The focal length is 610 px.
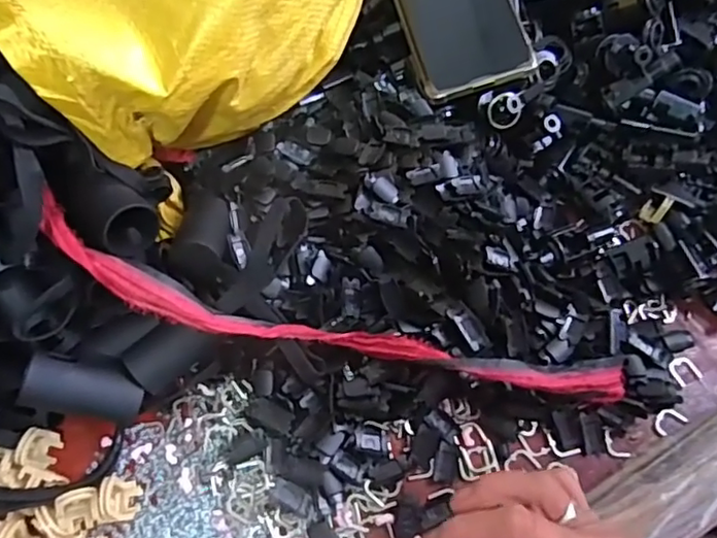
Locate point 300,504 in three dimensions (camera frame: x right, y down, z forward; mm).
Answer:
(-33, 131, 343)

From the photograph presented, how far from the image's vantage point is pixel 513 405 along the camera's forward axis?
1.263ft

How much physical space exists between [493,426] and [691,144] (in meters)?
0.237

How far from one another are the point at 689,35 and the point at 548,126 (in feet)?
0.451

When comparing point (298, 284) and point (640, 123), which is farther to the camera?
point (640, 123)

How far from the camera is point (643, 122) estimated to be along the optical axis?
436mm

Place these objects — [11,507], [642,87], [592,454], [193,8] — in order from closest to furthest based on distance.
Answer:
[193,8] < [11,507] < [592,454] < [642,87]

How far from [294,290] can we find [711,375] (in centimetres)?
27.4

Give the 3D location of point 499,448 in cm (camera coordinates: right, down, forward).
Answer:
(8.4, 10.8, 36.8)

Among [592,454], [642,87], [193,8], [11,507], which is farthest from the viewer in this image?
[642,87]

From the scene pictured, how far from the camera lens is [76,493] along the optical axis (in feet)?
1.095

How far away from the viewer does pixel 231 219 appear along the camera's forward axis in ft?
1.280

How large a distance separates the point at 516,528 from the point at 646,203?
11.16 inches

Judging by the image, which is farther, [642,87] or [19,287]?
[642,87]

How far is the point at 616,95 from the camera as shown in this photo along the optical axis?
0.426 meters

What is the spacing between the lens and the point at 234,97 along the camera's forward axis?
0.335 metres

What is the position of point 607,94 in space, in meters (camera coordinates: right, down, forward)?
(0.174, -0.122, 0.430)

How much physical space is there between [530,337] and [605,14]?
0.242 meters

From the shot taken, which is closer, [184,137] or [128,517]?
[128,517]

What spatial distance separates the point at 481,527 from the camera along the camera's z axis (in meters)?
0.273

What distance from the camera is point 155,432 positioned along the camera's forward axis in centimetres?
36.9

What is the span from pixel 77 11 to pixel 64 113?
0.048 meters

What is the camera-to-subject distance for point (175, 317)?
1.081 feet
